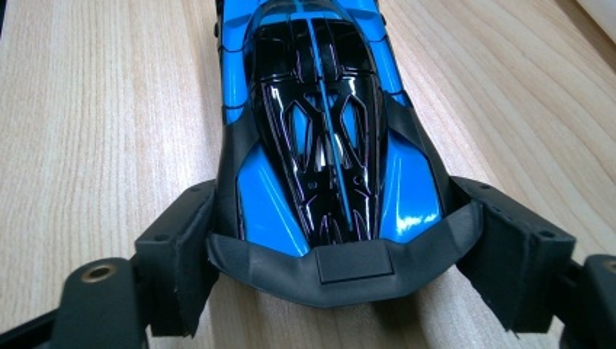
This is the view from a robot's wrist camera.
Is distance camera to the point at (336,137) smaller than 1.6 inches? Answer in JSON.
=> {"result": false}
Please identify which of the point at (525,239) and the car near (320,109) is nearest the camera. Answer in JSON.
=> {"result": "point at (525,239)"}
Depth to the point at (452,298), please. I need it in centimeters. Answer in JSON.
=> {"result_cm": 10.1}
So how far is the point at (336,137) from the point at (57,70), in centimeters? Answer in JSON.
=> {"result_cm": 13.5}
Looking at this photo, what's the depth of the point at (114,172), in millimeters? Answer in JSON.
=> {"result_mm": 117}
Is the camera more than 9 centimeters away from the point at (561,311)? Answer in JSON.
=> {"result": false}
